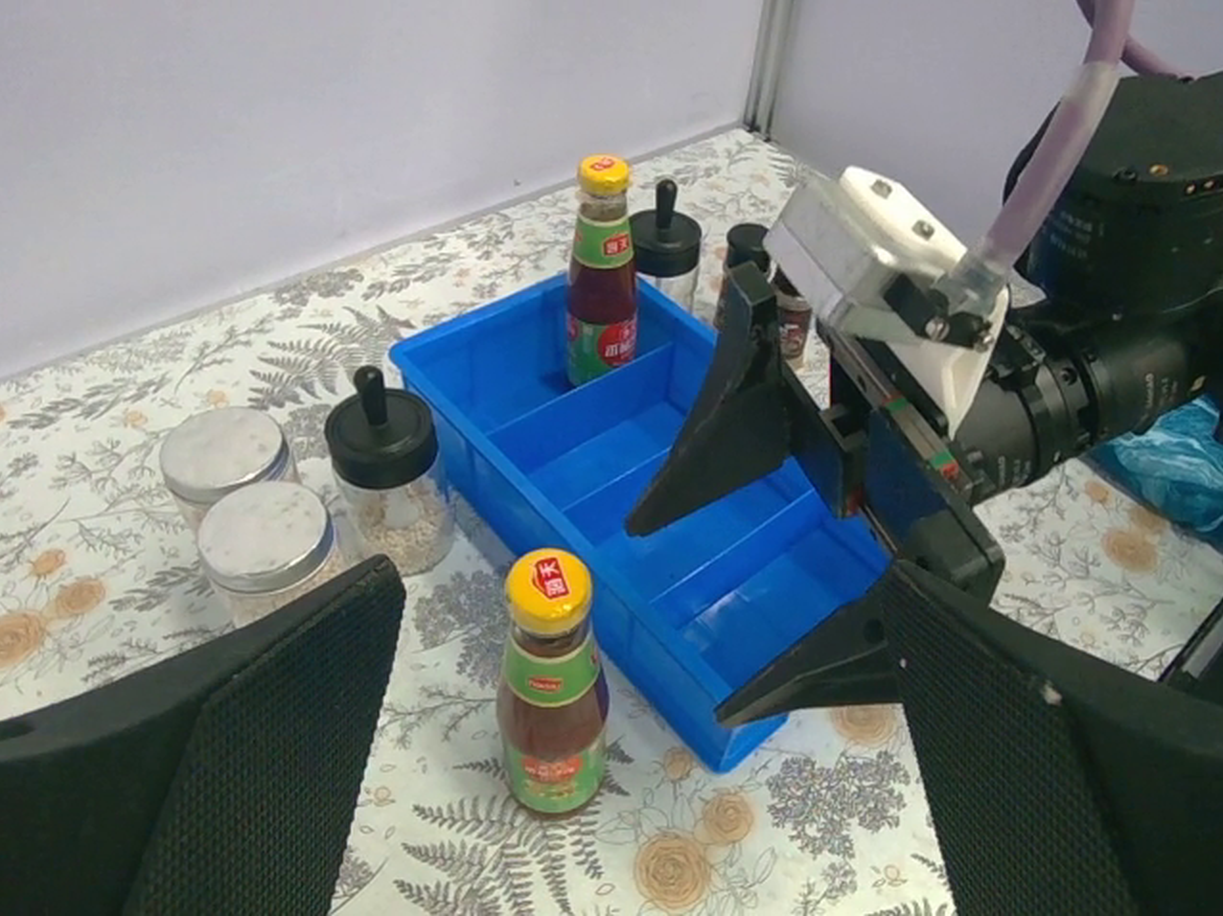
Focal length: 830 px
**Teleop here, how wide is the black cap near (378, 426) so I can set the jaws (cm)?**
About 6.3 centimeters, judging by the image.

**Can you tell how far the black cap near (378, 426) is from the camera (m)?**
Estimated at 0.469 meters.

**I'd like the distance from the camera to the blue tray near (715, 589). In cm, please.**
About 52.0 centimeters from the camera.

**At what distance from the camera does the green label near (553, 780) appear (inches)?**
Estimated at 15.5 inches.

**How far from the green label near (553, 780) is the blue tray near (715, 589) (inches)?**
Around 6.7 inches.

